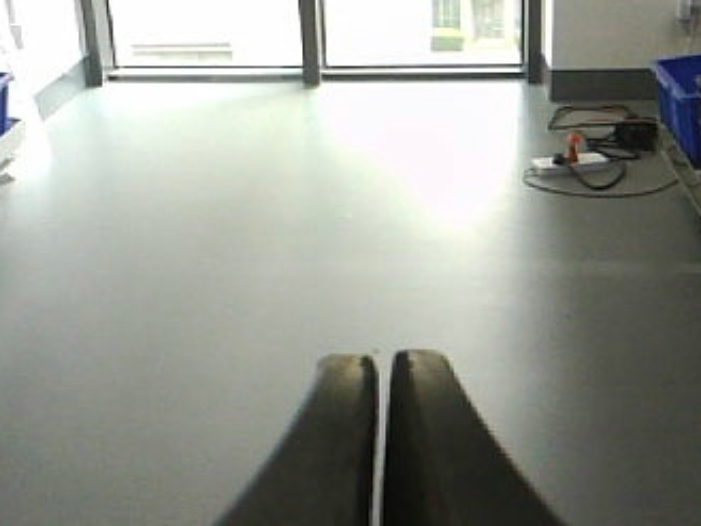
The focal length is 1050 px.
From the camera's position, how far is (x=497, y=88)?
3.695 metres

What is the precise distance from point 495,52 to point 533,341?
2.044 metres

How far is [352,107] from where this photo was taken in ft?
11.897

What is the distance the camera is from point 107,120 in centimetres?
368.1

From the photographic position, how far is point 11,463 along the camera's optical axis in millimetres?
1823

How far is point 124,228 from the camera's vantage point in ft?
8.990

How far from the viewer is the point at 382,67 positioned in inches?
155.16

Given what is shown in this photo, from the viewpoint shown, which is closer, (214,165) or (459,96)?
(214,165)

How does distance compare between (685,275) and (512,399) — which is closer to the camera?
(512,399)

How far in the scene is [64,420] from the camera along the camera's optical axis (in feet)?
6.318

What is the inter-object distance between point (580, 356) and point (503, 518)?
1964mm

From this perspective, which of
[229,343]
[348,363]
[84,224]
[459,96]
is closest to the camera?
[348,363]

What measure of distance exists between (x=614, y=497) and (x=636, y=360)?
0.402 m

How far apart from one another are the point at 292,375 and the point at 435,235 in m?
0.707

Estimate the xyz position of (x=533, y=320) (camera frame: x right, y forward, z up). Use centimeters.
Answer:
(37.0, 213.7, -11.6)

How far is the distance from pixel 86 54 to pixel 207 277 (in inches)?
75.00

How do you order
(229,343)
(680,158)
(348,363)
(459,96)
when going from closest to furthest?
1. (348,363)
2. (229,343)
3. (680,158)
4. (459,96)

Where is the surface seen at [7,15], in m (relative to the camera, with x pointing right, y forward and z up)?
(-1.061, 3.256, 0.767)

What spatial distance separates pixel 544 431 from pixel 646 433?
0.547ft

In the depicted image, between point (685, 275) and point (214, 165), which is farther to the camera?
point (214, 165)

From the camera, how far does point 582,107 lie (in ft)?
11.139

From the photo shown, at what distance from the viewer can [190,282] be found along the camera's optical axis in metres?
2.415

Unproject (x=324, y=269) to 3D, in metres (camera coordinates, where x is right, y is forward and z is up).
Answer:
(-0.058, 2.421, -0.015)
